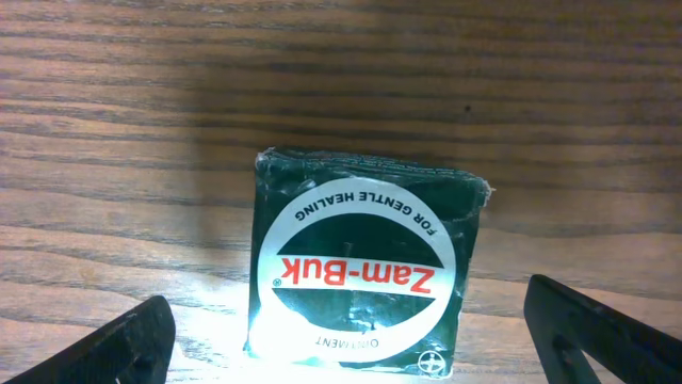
offset from gripper axis to the teal packet at [366, 219]: right 0.008 m / up 0.025 m
